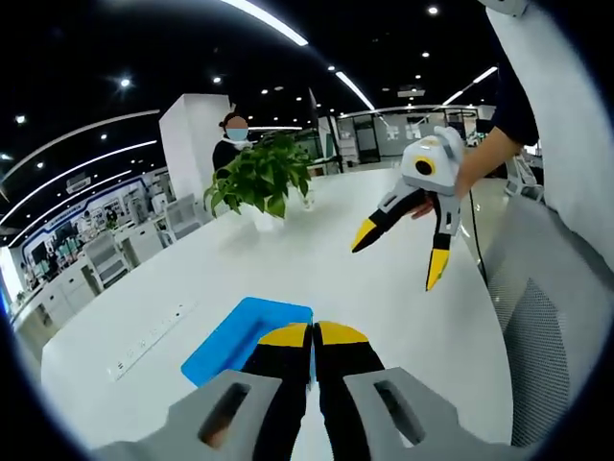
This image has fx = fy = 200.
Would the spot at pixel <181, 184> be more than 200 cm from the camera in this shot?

Yes

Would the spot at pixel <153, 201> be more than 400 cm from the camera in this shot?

No

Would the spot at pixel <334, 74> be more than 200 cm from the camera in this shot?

Yes

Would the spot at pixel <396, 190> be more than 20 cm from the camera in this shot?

Yes

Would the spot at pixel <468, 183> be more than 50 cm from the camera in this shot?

No

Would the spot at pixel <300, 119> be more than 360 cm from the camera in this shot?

Yes

